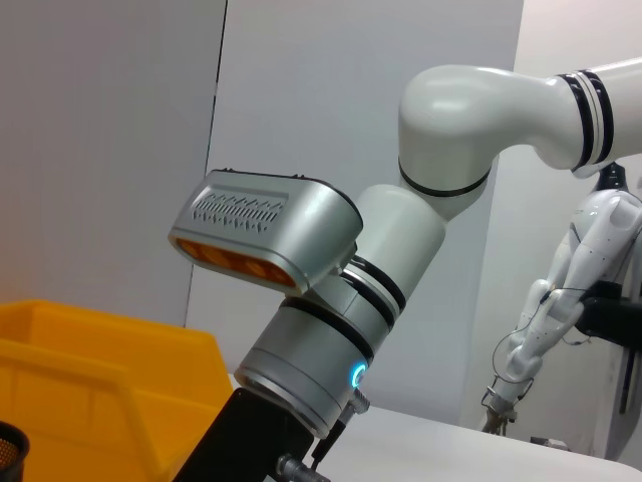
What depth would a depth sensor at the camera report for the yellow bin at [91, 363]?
Around 0.409 metres
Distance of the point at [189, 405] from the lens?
Around 0.528 metres
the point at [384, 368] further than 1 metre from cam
No
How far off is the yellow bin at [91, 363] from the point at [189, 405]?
Around 0.139 metres
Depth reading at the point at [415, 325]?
Around 0.813 metres
